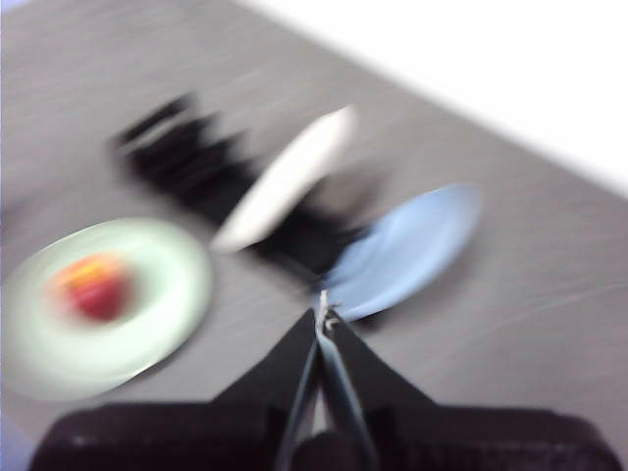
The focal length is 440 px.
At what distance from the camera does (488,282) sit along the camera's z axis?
1.972 ft

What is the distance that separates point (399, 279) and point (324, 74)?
1.700ft

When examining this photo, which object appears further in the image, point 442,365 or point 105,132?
point 105,132

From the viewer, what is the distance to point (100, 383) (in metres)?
0.465

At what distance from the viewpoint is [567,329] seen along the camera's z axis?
0.575 m

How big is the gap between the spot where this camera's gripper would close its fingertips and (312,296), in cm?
42.5

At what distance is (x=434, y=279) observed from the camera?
23.36 inches

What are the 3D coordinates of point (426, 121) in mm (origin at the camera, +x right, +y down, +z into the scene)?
(182, -197, 774)

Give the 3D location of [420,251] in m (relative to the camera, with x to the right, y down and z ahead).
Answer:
(0.103, 0.018, 0.461)

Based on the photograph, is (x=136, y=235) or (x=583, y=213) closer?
(x=136, y=235)

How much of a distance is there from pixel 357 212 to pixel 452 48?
35.2 cm

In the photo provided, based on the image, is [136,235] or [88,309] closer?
[88,309]

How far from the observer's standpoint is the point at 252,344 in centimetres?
51.3

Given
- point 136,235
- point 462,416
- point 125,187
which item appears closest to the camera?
point 462,416

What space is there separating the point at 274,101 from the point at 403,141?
22.9cm

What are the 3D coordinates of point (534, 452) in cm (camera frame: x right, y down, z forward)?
(2.6, 2.6, 5.4)

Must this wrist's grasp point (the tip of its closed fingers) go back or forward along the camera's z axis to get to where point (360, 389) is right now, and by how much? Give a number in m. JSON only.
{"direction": "back", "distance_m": 0.049}

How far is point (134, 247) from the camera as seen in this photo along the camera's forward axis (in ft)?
1.819

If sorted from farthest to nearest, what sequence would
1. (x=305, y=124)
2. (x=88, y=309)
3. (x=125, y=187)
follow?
(x=305, y=124)
(x=125, y=187)
(x=88, y=309)

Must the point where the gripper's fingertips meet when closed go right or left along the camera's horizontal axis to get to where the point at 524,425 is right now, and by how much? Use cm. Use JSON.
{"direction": "right", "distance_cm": 2.6}

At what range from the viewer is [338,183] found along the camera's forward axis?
2.196ft

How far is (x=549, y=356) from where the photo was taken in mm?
549

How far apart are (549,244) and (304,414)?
0.648 m

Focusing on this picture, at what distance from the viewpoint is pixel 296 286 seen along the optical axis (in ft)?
1.843

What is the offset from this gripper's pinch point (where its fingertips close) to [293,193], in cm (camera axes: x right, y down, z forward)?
(-2.8, -6.7, 31.6)

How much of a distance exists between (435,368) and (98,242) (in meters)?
0.439

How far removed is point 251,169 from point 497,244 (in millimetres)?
375
